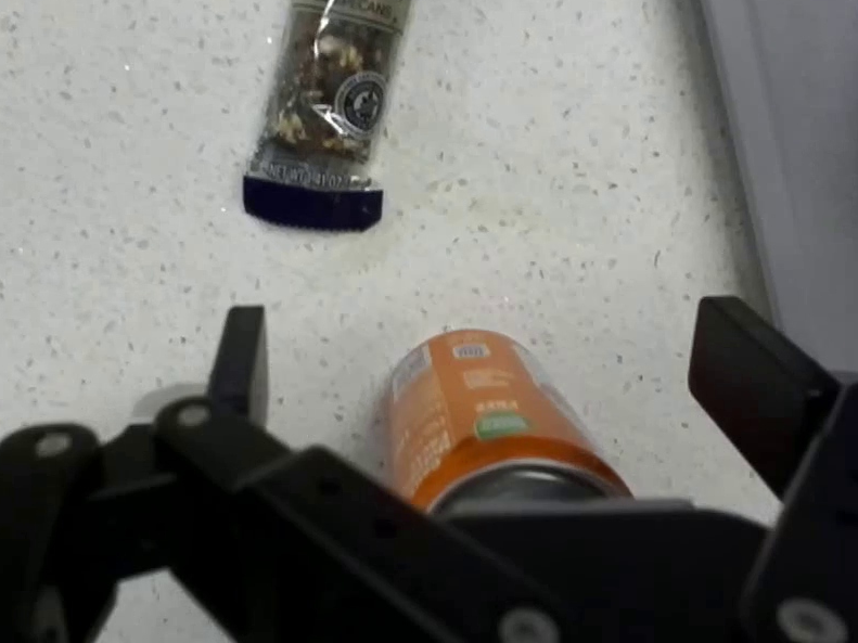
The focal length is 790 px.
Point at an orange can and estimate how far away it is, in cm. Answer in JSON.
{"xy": [490, 438], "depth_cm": 17.7}
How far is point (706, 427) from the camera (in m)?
0.270
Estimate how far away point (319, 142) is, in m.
0.244
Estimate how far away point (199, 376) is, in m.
0.275
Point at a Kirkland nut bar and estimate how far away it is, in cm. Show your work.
Position in the image: (307, 185)
Edges: (286, 29), (398, 49)
Size in pixels = √((398 − 286)² + (49 − 29)²) = 114 px
Physical size ≈ 3.5 cm
Distance = focal length × physical size ÷ size in pixels = 790 × 3.5 ÷ 114 = 24.3 cm
